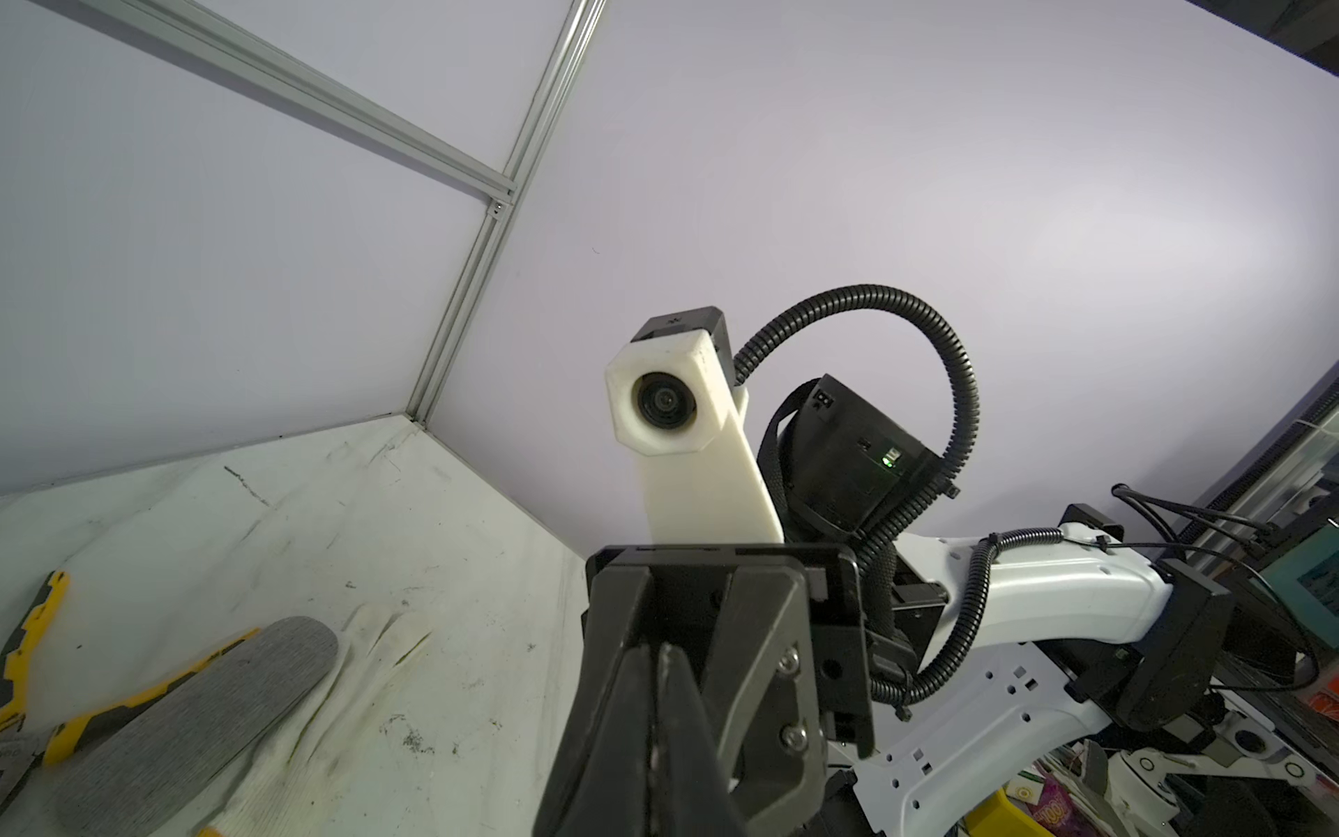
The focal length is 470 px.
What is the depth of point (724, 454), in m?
0.16
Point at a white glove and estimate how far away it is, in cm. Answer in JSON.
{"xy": [300, 771], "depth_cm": 33.5}
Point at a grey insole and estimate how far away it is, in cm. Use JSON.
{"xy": [137, 780], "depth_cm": 27.8}
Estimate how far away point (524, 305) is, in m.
0.77
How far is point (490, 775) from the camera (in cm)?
41.6
